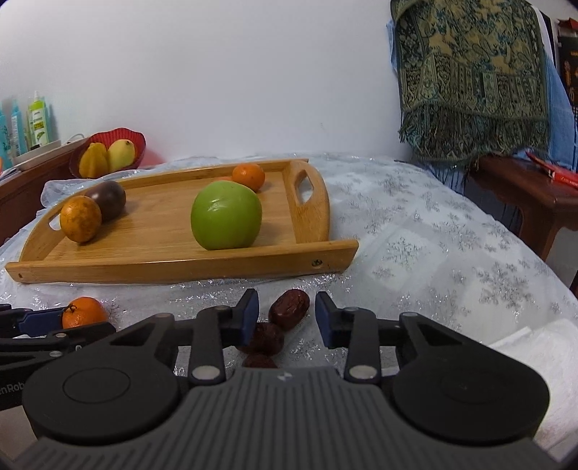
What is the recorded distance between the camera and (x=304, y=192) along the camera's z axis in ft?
1.09

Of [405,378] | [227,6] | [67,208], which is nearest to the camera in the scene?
[405,378]

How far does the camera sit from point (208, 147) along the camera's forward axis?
72.1 cm

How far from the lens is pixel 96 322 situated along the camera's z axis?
0.490 ft

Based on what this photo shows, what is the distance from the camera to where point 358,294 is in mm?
191

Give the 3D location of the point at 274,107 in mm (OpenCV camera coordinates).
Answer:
(-33, -333, 676)

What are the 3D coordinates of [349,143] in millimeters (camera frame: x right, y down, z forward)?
(181, -248, 724)

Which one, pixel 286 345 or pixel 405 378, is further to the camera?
pixel 286 345

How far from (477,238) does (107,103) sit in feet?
3.13

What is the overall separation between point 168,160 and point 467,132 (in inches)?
33.41

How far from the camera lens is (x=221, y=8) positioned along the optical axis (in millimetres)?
529

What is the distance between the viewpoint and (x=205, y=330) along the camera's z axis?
7.9cm

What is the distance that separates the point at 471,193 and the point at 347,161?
36.3 centimetres

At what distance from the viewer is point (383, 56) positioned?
602 mm

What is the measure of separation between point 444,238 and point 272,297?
7.62 inches

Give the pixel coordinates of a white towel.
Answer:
(534, 354)

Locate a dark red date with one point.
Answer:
[289, 309]

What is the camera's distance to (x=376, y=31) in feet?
1.85

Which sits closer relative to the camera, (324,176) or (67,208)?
(67,208)
